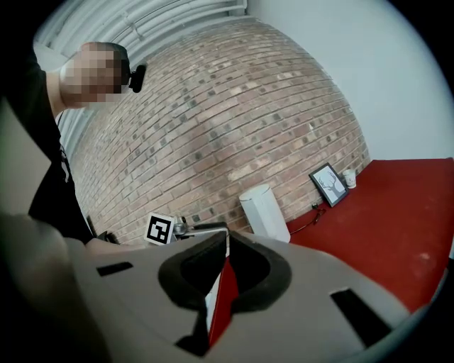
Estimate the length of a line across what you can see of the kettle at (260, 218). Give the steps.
Physical size ≈ 13.0 cm
Opposite edges: (249, 223), (280, 210)
Size in the image = sqrt((280 - 249)^2 + (223 - 210)^2) = 34 px
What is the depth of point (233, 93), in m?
0.496
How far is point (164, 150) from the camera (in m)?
0.546
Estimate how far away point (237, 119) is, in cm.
50.5
